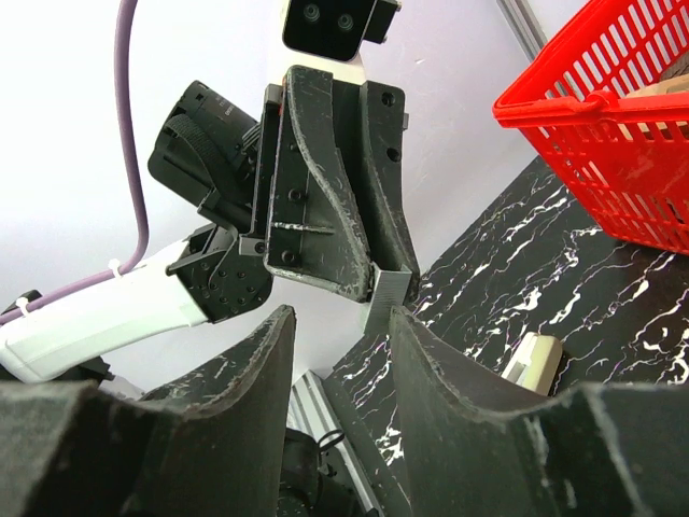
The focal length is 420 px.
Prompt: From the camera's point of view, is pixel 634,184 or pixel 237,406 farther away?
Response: Pixel 634,184

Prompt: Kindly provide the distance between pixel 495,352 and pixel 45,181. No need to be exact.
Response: ~68 cm

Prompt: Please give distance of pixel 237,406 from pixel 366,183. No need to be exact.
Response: ~13 cm

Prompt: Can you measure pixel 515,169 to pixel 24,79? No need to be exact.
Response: ~80 cm

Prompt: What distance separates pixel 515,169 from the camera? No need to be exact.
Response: ~81 cm

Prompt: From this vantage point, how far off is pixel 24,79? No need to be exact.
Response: ~57 cm

